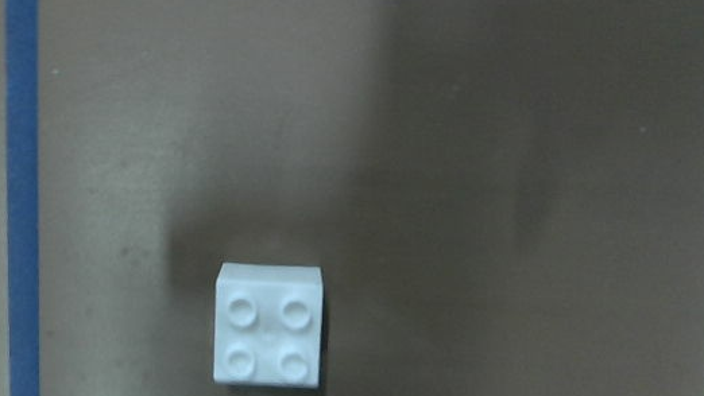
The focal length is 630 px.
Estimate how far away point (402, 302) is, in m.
0.207
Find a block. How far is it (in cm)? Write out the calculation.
Location: (267, 305)
Edge pixels: (265, 384), (270, 266)
Size in the image = √((270 − 265)² + (384 − 266)²) = 118 px
Real size ≈ 3.6 cm
Distance = focal length × real size / size in the image = 630 × 3.6 / 118 = 19.2 cm
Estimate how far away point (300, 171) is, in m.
0.201
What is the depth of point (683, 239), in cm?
20.4
